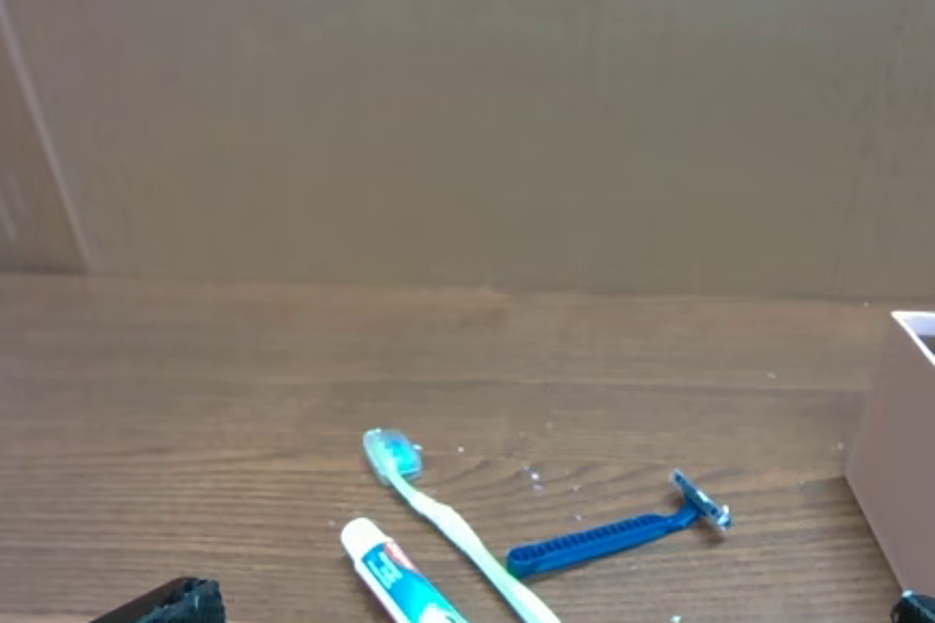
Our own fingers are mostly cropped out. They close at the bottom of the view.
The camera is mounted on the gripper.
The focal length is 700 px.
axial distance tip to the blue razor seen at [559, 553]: 185 mm
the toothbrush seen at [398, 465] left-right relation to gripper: left
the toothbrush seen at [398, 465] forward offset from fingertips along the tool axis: 249 mm
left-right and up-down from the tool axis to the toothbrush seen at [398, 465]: left 83 mm / down 140 mm
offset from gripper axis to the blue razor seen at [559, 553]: right 4 mm / down 146 mm
